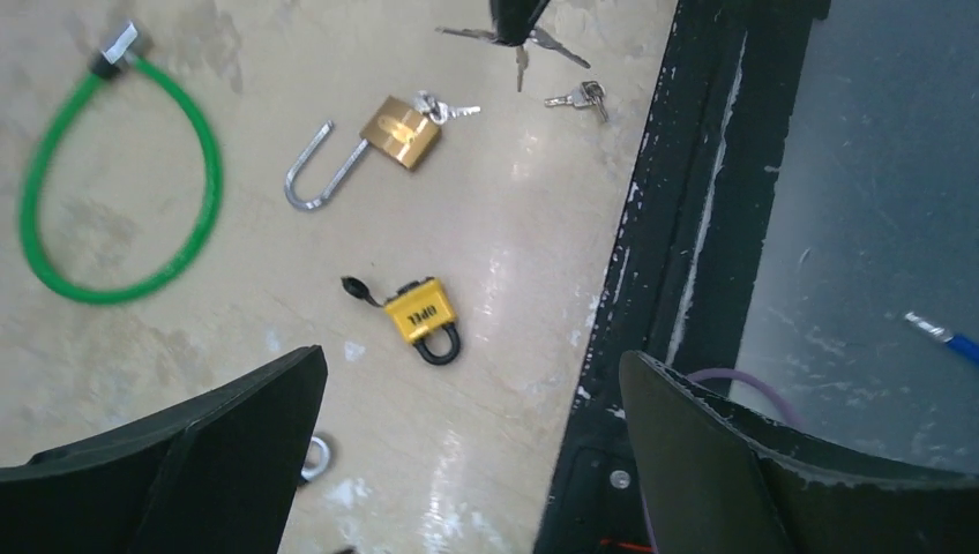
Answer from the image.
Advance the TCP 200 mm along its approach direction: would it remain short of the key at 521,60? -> yes
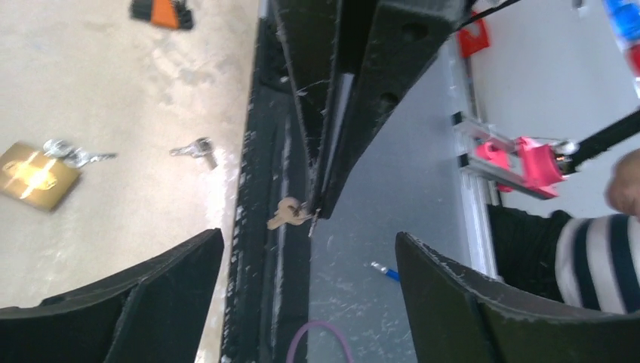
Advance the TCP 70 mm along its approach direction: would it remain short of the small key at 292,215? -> no
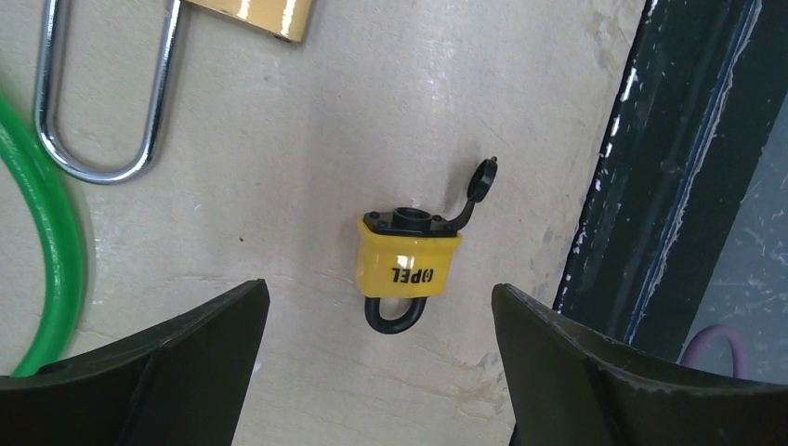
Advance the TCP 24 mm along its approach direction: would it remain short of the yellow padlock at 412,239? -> yes
